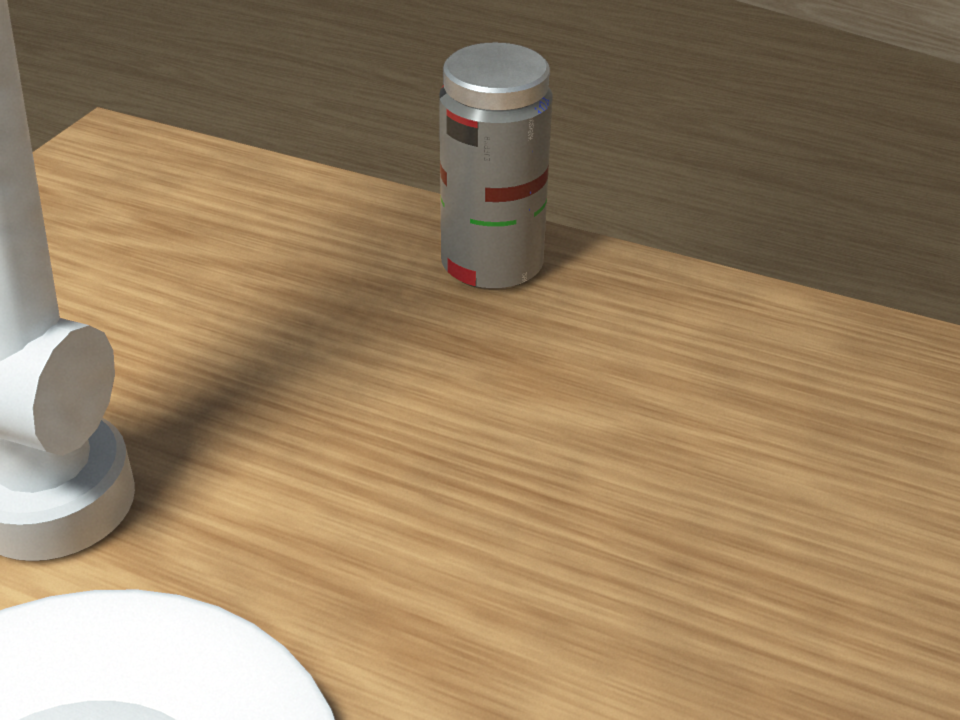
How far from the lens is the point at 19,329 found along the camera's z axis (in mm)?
552

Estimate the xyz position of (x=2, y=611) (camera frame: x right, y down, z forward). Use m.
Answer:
(-0.223, 0.118, 0.569)

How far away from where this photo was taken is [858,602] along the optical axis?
605 mm

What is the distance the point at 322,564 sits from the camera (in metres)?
0.620

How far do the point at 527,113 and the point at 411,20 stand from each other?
2.065 meters

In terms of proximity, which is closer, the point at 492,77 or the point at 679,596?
the point at 679,596

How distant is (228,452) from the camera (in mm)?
681

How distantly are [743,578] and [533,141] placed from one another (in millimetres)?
287

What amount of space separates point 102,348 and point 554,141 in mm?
1771

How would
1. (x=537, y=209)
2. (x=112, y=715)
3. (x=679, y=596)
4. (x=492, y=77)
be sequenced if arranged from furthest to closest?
(x=537, y=209) > (x=492, y=77) > (x=679, y=596) > (x=112, y=715)

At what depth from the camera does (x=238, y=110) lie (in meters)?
2.365

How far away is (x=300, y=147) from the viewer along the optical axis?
2260 millimetres

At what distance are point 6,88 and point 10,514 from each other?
0.214 metres

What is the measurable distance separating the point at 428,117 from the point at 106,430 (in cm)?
178.6

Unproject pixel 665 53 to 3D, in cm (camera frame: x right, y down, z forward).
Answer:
(39.3, -64.9, 257.5)

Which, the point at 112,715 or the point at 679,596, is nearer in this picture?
the point at 112,715

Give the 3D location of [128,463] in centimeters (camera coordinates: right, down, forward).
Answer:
(-18.5, 5.5, 64.1)

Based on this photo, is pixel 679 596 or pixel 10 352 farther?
pixel 679 596

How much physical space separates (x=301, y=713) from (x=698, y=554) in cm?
22.0

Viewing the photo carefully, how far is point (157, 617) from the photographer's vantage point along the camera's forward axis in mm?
572

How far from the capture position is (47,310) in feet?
1.846

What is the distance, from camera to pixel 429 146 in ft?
7.442

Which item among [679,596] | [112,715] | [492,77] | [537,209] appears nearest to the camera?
[112,715]
